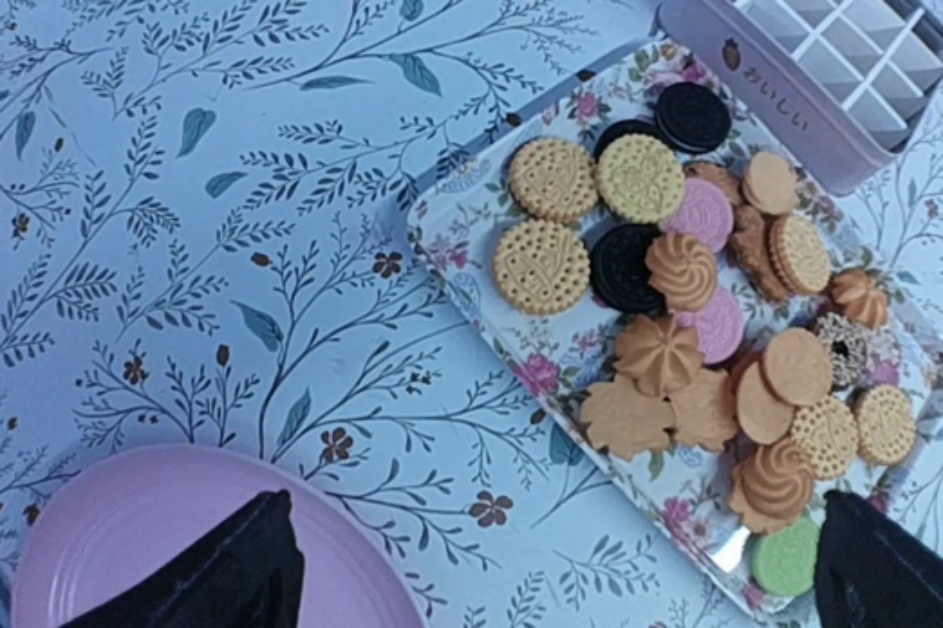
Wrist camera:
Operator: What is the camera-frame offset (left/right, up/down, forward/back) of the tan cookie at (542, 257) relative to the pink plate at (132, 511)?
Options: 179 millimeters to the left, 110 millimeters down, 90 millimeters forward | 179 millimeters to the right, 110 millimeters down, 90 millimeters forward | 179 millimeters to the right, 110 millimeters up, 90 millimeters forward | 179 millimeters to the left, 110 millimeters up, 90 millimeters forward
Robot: 179 millimeters to the right, 110 millimeters up, 90 millimeters forward
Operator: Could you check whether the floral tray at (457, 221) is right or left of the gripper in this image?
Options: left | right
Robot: left
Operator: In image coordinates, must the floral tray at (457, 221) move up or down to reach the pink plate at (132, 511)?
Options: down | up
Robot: down
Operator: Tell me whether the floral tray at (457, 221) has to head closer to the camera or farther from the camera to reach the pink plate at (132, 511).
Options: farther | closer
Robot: closer
